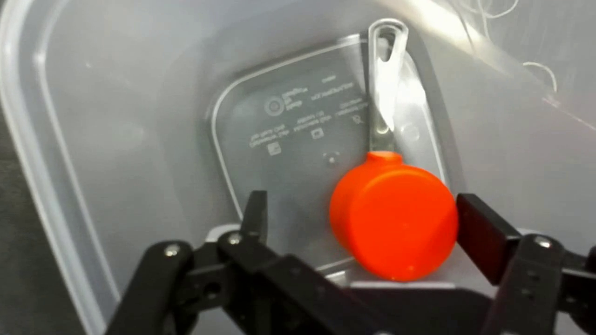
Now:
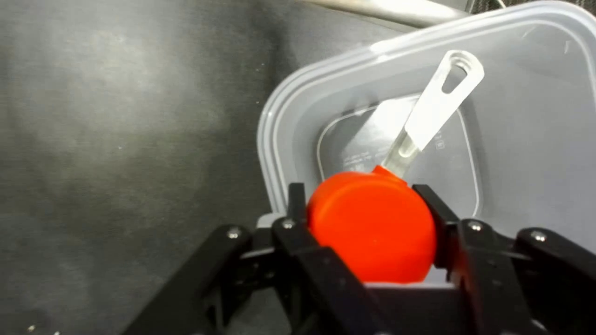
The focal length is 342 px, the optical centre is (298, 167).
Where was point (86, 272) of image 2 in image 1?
out of view
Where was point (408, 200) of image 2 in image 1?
moved
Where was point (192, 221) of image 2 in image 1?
out of view
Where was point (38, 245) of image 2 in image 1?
out of view
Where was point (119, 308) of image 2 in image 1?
out of view
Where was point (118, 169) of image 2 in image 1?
out of view
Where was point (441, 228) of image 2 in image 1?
on the gripper
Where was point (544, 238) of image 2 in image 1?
on the gripper
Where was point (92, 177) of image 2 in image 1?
out of view
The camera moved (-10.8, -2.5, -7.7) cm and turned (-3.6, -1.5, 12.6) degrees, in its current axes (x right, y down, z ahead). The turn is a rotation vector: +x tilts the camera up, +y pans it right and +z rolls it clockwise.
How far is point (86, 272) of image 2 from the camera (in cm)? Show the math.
Match in image 1: out of view, so can't triangulate
Depth by eye ≈ 25.8 cm
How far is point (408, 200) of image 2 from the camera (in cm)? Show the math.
Match in image 1: it moved, so can't triangulate
Depth by eye ≈ 13.6 cm
